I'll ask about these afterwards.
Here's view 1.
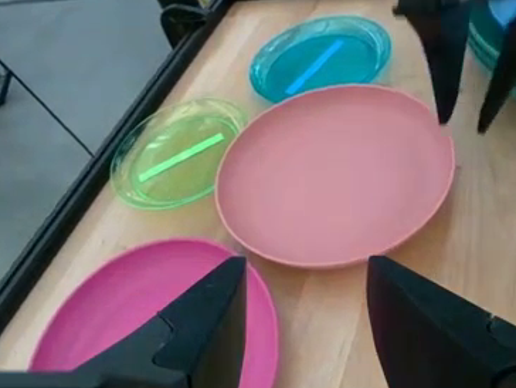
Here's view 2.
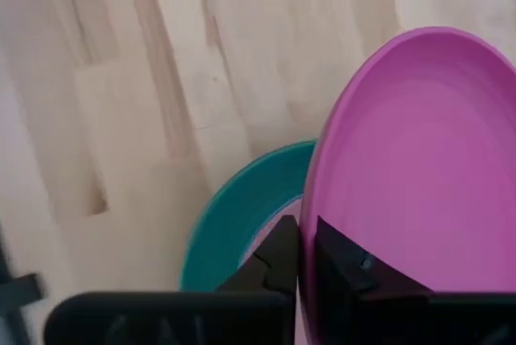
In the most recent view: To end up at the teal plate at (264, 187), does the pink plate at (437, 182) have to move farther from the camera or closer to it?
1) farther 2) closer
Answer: 1) farther
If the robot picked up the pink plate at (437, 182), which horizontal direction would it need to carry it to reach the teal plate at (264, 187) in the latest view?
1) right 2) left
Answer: 2) left
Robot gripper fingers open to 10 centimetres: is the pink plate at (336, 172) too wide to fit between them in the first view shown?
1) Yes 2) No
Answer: 1) Yes
